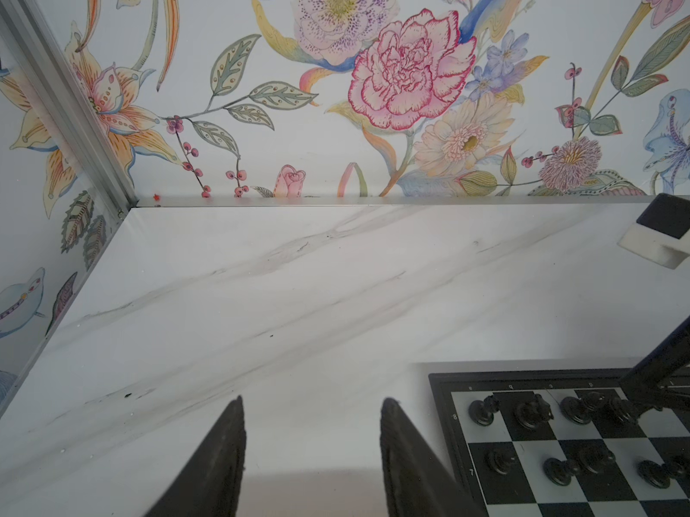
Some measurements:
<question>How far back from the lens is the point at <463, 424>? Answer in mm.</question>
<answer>251</answer>
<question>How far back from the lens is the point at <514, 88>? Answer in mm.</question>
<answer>420</answer>
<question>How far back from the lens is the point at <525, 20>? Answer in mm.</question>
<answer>367</answer>
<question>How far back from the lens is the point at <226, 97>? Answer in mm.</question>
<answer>374</answer>
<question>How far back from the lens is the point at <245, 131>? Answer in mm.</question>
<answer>408</answer>
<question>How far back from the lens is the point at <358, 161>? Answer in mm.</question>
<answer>460</answer>
